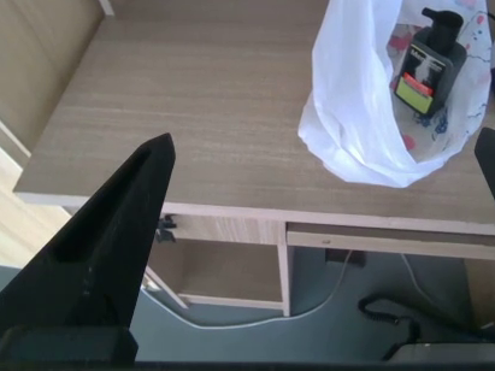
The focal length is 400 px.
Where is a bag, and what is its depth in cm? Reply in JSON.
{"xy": [381, 147], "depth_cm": 36.4}
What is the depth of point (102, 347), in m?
0.06
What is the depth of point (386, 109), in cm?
34.7
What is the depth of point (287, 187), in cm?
44.0
